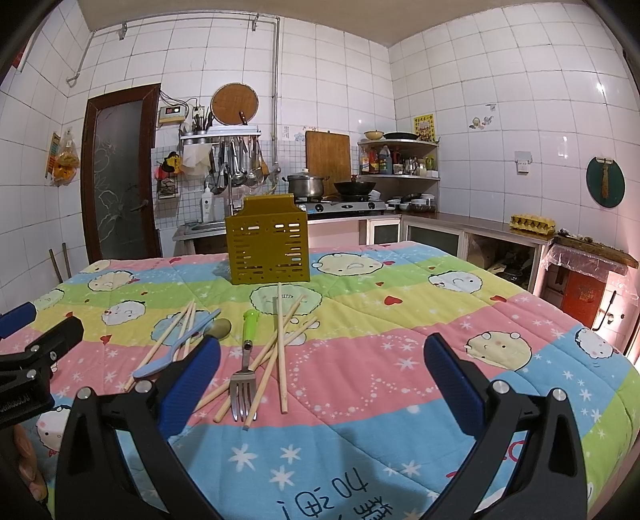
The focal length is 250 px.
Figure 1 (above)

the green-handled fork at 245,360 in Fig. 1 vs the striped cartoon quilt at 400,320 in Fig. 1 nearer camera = green-handled fork
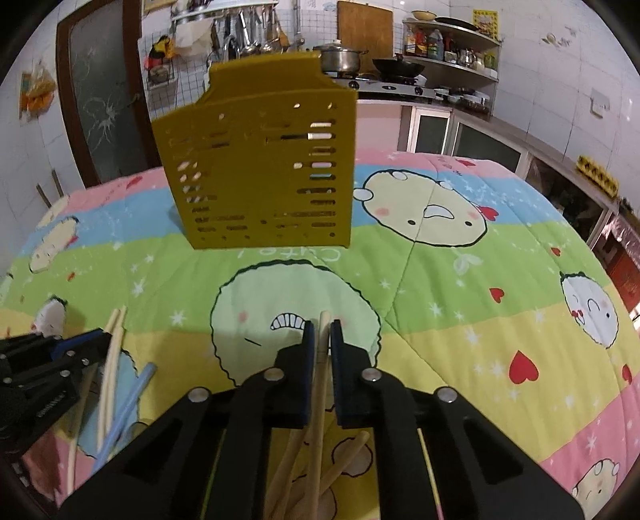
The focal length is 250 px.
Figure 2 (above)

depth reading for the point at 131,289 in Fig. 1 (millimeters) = 396
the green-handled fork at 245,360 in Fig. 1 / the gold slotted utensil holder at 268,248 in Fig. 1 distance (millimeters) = 246
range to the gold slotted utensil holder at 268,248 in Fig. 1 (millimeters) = 438
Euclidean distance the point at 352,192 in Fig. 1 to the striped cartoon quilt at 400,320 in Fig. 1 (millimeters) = 1532
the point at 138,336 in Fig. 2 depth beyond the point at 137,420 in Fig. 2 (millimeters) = 45
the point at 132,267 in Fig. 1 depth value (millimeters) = 527
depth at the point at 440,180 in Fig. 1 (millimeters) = 1943
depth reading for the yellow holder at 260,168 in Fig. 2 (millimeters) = 163
